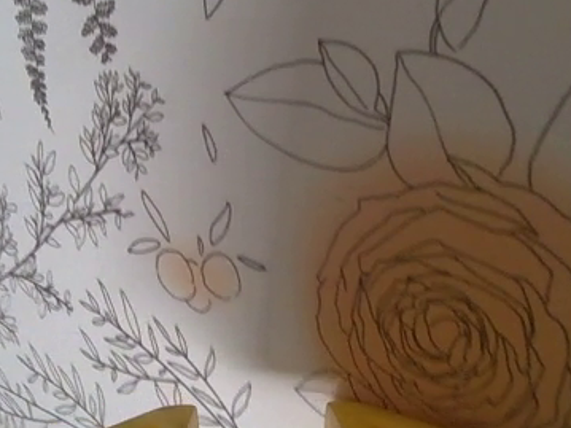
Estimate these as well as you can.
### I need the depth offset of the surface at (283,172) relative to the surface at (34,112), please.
About -1.2 inches.

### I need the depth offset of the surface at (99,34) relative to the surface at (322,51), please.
About 0.9 inches.

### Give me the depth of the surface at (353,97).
About 3.1 inches.

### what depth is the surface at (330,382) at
About 3.7 inches.

